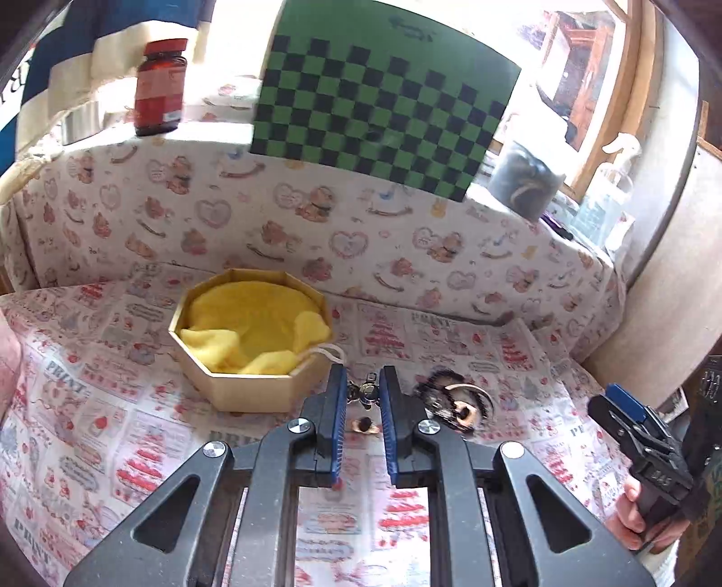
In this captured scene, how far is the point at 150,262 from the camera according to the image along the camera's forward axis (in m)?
0.25

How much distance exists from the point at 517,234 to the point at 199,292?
12.37 inches

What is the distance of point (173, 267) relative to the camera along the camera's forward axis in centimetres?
25.5

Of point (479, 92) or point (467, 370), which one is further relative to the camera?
point (467, 370)

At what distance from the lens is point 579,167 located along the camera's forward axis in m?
0.36

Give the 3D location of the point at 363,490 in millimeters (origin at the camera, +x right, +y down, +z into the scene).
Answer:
(2, 128, 156)

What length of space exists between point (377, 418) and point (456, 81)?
256mm

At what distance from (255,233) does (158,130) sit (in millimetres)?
154

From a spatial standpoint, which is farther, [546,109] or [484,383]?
[546,109]

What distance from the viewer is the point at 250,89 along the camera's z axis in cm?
23.3

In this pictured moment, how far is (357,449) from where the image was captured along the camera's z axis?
0.590 feet

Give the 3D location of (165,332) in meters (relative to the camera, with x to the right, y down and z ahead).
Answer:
(-0.173, 0.027, 0.202)

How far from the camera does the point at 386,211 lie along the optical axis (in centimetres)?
23.8

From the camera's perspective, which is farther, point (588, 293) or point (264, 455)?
point (588, 293)

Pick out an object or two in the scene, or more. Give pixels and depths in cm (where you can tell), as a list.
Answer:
- octagonal wooden box (253,379): 15.0 cm
- green checkered box (384,109): 15.4 cm
- ring (364,426)
- red-brown jar (160,88)

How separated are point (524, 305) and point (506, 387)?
0.13m

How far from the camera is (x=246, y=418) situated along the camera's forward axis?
170mm

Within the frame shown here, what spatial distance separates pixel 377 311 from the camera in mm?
302
